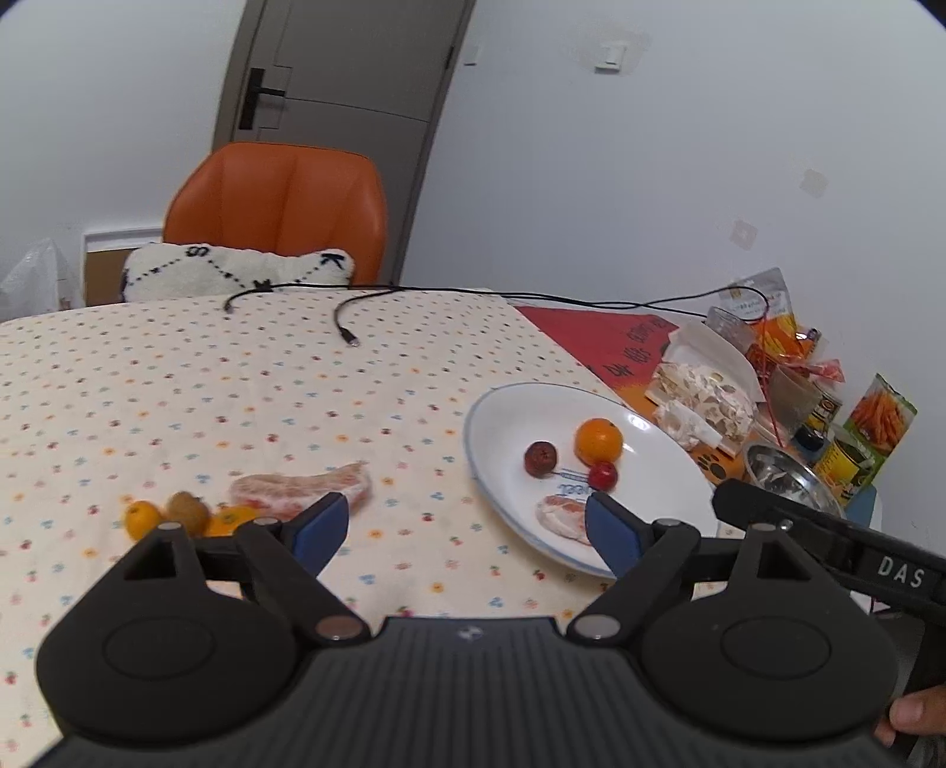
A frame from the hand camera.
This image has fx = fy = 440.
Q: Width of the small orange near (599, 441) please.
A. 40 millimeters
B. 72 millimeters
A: A
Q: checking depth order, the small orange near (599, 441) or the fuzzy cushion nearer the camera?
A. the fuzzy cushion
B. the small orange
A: B
